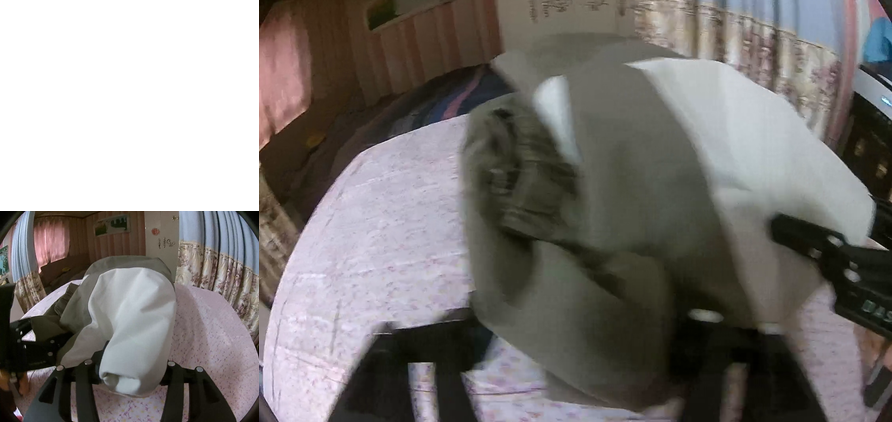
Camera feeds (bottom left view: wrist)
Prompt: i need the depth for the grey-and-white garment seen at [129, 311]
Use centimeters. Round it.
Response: Estimated at 10 centimeters.

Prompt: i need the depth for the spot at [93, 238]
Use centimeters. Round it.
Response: Estimated at 250 centimeters.

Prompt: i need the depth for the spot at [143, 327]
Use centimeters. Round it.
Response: Estimated at 8 centimeters.

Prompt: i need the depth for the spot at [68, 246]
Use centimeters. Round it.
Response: Estimated at 199 centimeters.

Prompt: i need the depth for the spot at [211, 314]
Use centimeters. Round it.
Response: Estimated at 24 centimeters.

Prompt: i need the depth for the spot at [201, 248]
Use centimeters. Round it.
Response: Estimated at 30 centimeters.

